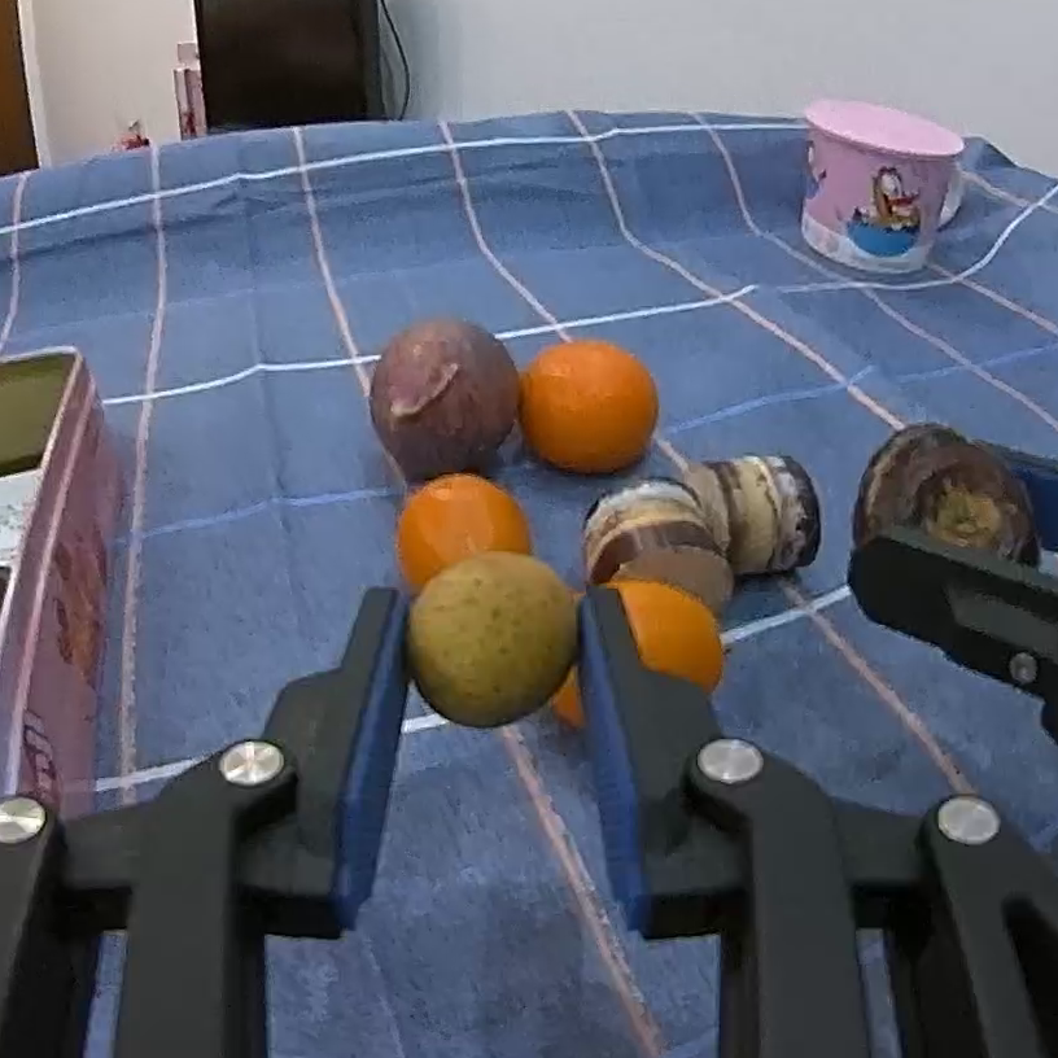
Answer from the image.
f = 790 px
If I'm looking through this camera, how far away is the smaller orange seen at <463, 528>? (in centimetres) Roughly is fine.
The depth is 19 centimetres.
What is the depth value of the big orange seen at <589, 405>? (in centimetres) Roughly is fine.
I'd say 24 centimetres.
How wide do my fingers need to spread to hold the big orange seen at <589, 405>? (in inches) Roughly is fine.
Somewhere near 2 inches.
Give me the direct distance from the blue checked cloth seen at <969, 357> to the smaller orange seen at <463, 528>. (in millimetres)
Just about 277 millimetres.
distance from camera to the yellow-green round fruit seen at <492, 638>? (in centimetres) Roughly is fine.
The camera is 11 centimetres from the yellow-green round fruit seen at <492, 638>.
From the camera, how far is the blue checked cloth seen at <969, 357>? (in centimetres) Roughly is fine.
Its depth is about 33 centimetres.
